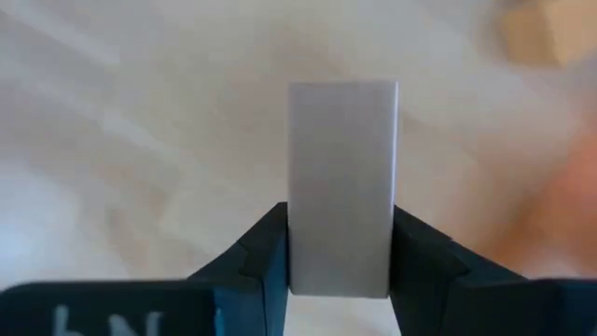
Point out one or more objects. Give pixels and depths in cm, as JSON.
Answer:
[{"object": "pale wood block", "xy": [340, 187], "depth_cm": 8.2}]

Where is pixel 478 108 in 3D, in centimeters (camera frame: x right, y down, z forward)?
(9.7, -3.2, 16.3)

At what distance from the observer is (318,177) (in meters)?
0.082

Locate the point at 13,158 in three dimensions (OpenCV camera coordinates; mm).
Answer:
(-166, -6, 175)

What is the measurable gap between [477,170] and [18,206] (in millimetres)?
280

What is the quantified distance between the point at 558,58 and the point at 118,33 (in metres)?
0.201

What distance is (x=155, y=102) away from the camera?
0.163 meters

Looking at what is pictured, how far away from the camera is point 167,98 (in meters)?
0.163

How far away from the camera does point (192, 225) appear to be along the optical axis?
0.626 ft

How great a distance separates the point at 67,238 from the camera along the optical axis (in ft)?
0.639

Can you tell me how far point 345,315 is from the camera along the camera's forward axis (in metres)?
0.216

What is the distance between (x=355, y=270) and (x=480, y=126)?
128mm

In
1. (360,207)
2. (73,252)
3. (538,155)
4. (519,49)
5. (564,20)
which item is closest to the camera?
(360,207)

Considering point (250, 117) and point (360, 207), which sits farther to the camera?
point (250, 117)

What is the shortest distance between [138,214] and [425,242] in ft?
0.570

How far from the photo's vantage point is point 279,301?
8.2 centimetres

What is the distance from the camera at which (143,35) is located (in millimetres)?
151
